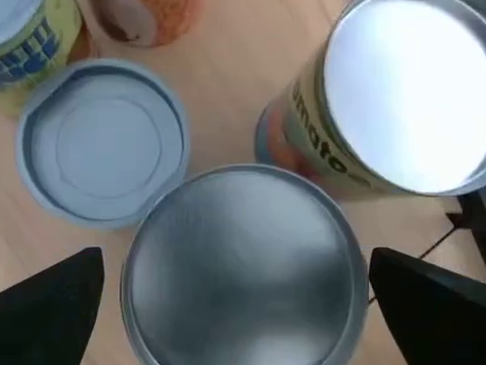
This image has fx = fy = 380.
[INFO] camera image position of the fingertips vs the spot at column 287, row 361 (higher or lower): higher
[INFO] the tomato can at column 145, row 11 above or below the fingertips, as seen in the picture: above
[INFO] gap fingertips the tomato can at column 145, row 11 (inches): 6
